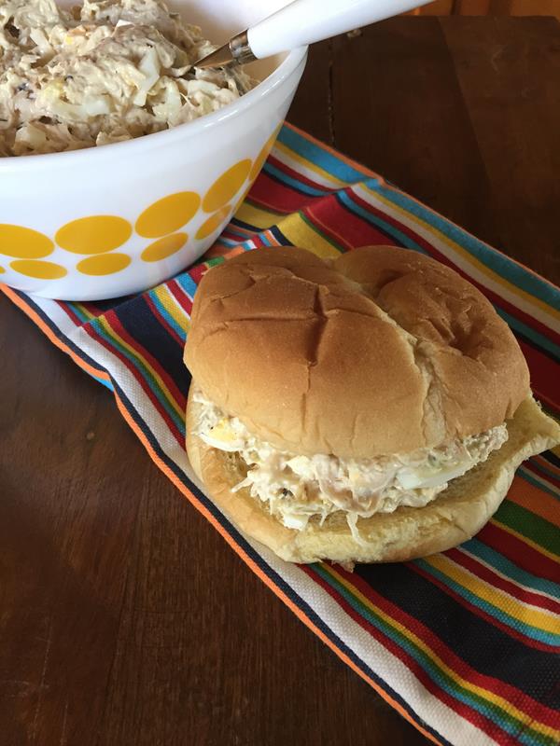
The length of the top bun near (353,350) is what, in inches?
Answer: around 4 inches
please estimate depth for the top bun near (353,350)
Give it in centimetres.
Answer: Depth: 32 centimetres.
